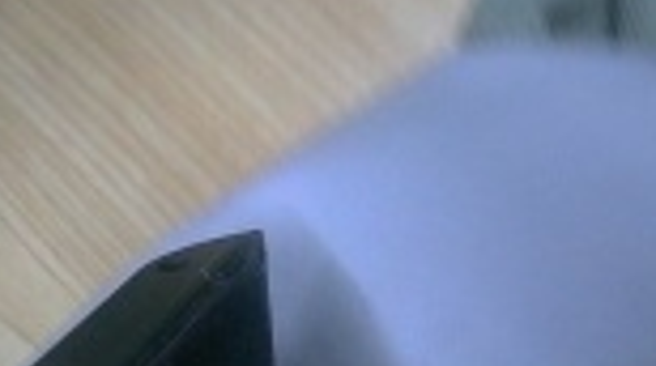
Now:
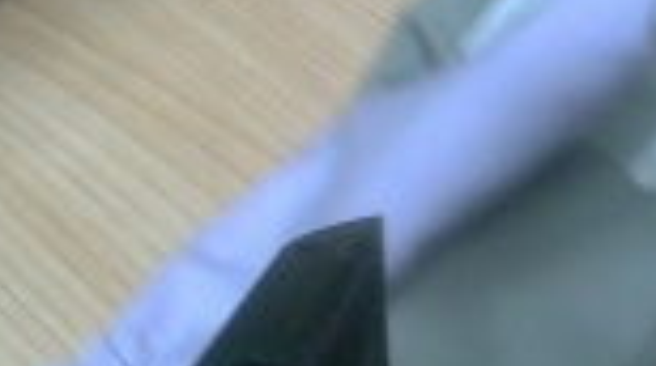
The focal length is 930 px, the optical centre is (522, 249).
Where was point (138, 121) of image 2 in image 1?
out of view
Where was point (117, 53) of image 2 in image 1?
[1, 298]
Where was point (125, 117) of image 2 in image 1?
out of view
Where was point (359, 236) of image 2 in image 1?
on the gripper
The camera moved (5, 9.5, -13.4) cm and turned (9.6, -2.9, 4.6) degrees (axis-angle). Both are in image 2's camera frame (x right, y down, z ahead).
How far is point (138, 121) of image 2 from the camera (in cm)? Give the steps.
Same point in image 1: out of view, so can't triangulate
Estimated depth ≈ 25.9 cm
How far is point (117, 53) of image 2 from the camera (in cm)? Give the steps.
Same point in image 1: (1, 298)
Lens distortion: small
With the camera's turn undone = (1, 298) rotated by (-9.6, 2.9, -4.6) degrees = (60, 494)
Shift in y = 494 − 53 = 441 px
Pixels from centre = 494 − 249 = 245 px
Depth = (focal length × move down − pixels from centre × move ahead) ÷ shift = (930 × 9.5 − 245 × (-13.4)) ÷ 441 = (8835 − (-3283)) ÷ 441 = 12118 ÷ 441 = 27.5 cm
